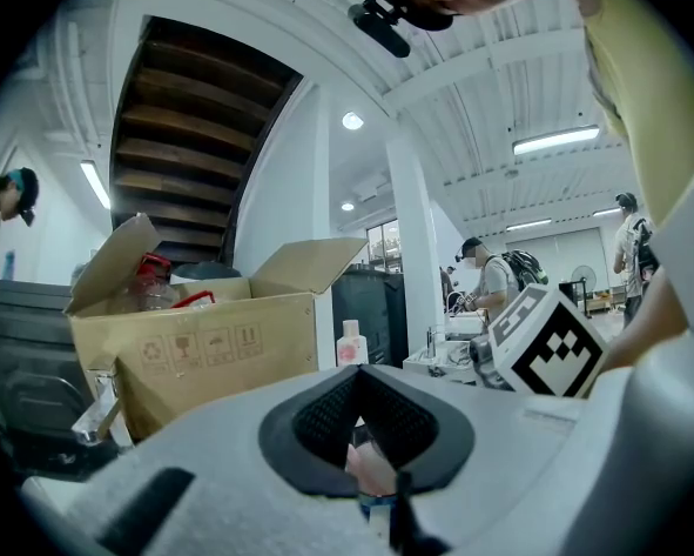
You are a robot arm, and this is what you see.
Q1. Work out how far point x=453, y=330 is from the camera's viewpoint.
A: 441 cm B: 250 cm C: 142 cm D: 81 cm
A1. C

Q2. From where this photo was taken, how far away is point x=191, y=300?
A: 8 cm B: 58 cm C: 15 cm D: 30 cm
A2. D

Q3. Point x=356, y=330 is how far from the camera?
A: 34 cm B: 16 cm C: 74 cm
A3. A

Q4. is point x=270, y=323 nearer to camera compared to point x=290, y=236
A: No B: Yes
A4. B

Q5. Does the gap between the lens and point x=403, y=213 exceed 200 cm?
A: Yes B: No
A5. B

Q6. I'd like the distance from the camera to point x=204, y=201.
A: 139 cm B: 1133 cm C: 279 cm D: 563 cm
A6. A

